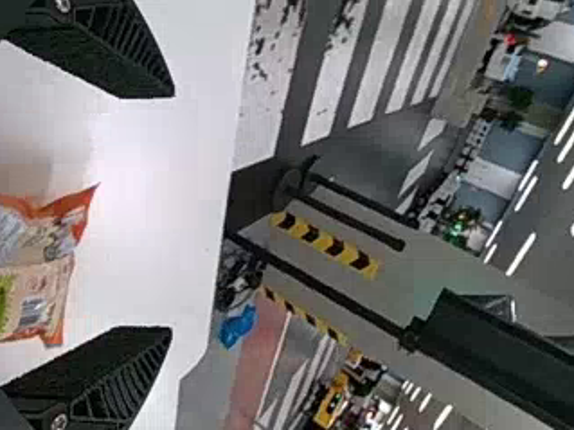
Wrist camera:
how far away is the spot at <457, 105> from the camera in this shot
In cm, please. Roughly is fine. 604
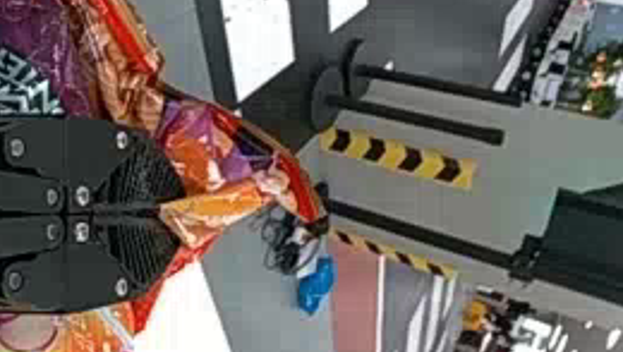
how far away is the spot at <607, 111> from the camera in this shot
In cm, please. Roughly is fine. 963
